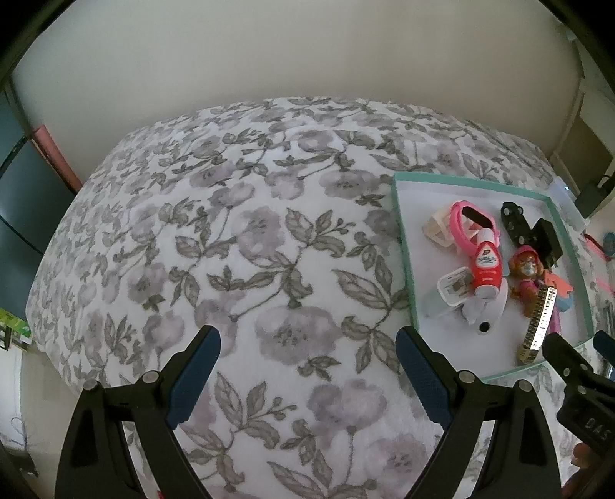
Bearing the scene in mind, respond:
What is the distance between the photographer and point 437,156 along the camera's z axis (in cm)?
29.4

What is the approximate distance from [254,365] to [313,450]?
0.096 m

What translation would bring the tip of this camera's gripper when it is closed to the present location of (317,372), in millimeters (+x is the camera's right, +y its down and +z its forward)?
(10, 60, 61)

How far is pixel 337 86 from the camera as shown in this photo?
1.386 ft

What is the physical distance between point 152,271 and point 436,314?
33.0 cm

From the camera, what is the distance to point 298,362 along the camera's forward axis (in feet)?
0.648

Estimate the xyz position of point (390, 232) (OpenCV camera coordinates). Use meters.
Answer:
(0.092, -0.035, 0.248)

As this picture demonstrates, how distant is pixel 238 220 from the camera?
28.2 centimetres

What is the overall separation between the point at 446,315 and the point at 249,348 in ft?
0.628

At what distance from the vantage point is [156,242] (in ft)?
0.933

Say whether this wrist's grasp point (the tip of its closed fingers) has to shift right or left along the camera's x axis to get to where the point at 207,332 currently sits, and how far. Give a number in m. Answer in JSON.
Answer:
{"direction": "left", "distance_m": 0.045}

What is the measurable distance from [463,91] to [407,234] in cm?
44.2

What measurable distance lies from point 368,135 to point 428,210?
155mm

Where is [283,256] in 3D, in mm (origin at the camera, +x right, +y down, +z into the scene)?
(-24, -7, 249)

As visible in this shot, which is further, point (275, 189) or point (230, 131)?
point (230, 131)

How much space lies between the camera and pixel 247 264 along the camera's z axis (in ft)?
0.821

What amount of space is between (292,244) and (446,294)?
163 millimetres

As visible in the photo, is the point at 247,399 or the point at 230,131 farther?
the point at 230,131

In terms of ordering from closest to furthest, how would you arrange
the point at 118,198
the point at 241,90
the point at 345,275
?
1. the point at 345,275
2. the point at 118,198
3. the point at 241,90

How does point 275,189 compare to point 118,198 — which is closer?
point 275,189

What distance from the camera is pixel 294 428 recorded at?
16.9 centimetres

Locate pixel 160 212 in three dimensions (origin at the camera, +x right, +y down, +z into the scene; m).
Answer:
(-0.227, -0.081, 0.311)

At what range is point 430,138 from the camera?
1.063 feet

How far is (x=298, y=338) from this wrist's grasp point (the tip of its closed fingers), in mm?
85

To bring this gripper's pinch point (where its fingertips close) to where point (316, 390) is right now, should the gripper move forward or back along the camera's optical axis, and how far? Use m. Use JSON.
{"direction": "forward", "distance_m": 0.054}

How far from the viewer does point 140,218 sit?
0.315 meters

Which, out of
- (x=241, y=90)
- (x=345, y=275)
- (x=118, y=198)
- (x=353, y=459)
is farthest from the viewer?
(x=241, y=90)
